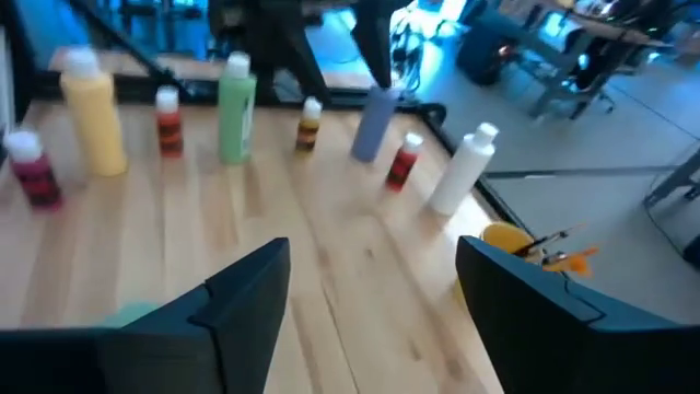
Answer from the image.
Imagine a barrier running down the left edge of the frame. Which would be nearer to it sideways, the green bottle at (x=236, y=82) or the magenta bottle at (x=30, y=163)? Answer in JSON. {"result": "the magenta bottle"}
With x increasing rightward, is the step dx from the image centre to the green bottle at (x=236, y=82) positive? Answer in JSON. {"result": "no"}
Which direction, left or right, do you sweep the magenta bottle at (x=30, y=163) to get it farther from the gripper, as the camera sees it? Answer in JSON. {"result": "left"}
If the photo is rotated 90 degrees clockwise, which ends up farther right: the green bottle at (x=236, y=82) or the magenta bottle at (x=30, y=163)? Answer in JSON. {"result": "the green bottle"}
